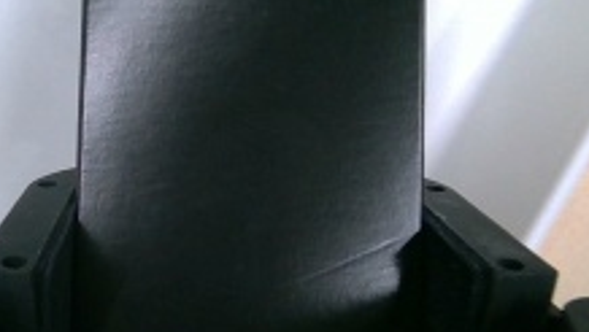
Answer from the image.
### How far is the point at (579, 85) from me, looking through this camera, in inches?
5.1 inches

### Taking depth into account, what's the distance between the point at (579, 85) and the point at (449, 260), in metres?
0.061 metres

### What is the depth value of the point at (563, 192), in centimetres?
12.0 centimetres

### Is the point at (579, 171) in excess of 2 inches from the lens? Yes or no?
yes

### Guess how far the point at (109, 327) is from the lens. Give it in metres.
0.086 metres

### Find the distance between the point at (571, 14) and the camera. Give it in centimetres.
14.1 centimetres

